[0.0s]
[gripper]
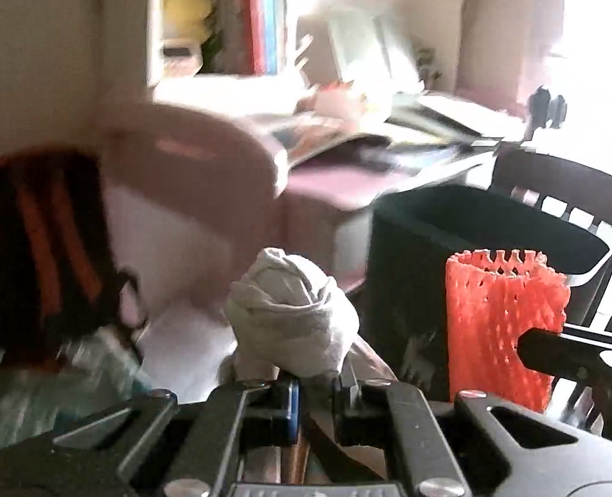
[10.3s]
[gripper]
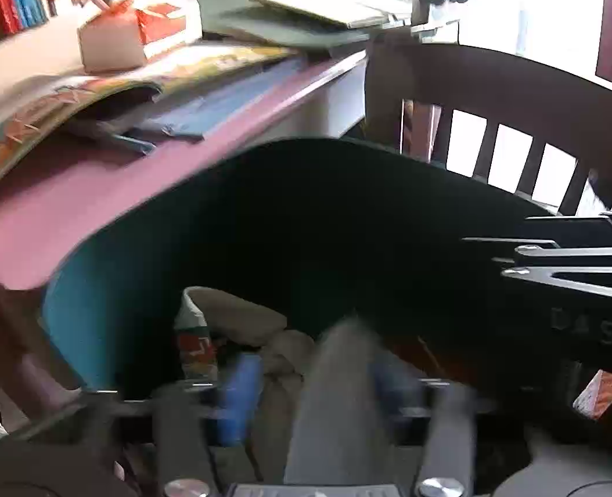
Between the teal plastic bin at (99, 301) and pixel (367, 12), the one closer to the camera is the teal plastic bin at (99, 301).
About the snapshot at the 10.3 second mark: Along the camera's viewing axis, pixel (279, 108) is 35.6 centimetres out.
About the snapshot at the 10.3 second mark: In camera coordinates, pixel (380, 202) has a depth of 29.0 centimetres.
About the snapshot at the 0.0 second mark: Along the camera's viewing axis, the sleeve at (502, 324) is 18.2 centimetres out.
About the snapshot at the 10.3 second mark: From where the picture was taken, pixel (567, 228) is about 17.0 centimetres away.
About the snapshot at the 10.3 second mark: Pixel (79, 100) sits 26.7 centimetres from the camera.
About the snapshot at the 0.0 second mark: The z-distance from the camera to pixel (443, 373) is 36.0 centimetres.
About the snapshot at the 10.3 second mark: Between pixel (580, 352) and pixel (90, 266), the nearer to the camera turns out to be pixel (580, 352).
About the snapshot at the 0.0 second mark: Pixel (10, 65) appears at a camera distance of 56.8 centimetres.
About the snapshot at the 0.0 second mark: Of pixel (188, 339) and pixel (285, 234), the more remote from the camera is pixel (188, 339).
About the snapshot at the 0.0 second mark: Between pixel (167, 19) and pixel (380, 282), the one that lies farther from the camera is pixel (167, 19).
